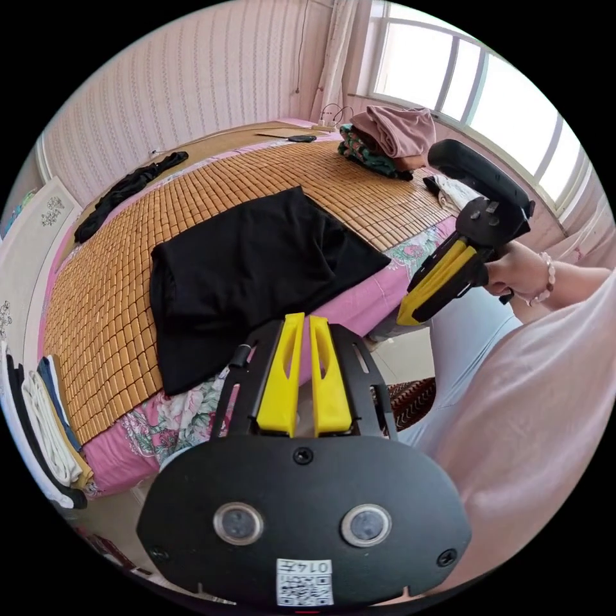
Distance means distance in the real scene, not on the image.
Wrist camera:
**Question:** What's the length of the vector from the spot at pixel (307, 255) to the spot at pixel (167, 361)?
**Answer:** ~12.4 inches

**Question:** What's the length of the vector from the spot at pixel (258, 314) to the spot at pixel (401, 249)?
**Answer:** ~14.4 inches

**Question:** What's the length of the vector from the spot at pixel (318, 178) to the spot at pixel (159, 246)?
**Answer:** ~21.3 inches

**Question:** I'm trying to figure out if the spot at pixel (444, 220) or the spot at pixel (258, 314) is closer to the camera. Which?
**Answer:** The spot at pixel (258, 314)

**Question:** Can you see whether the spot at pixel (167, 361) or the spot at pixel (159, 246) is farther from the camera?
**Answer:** The spot at pixel (159, 246)

